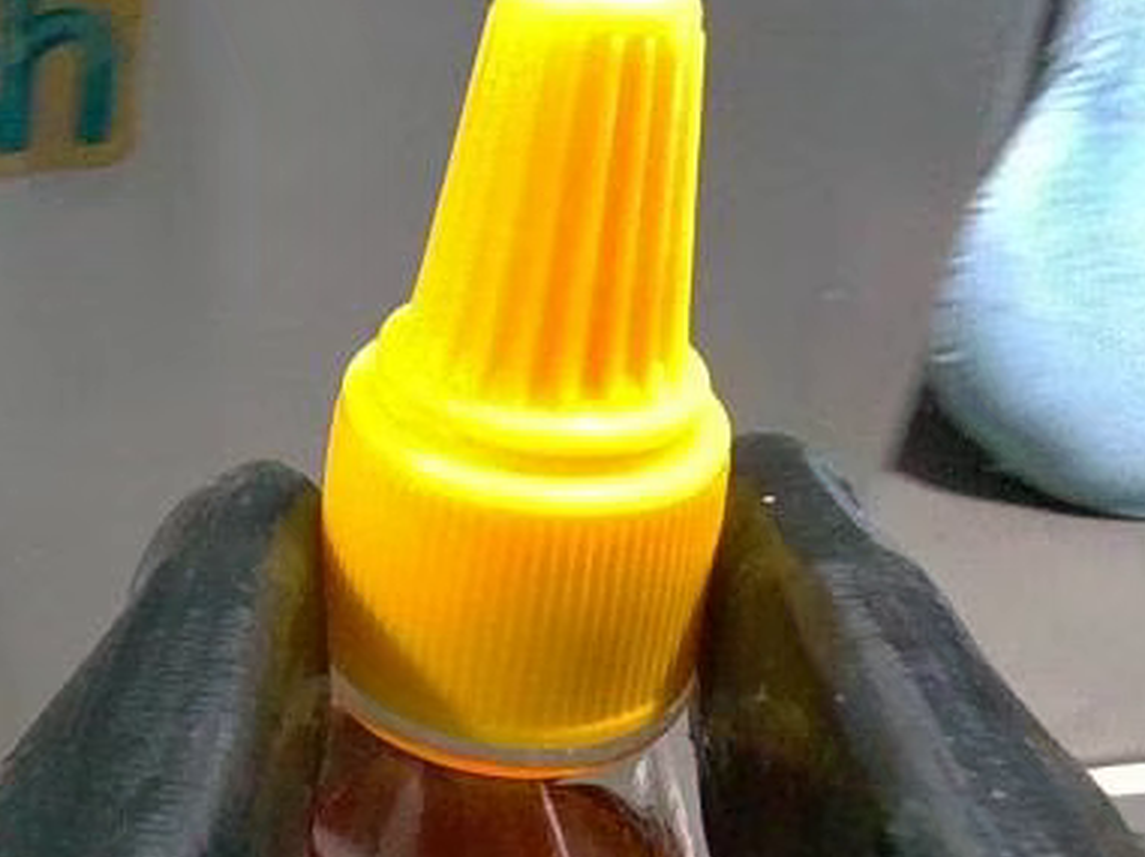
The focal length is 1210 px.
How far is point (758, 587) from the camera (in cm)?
7.8
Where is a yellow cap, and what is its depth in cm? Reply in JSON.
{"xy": [530, 419], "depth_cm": 7.3}
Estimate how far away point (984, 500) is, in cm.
74.5
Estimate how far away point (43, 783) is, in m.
0.06
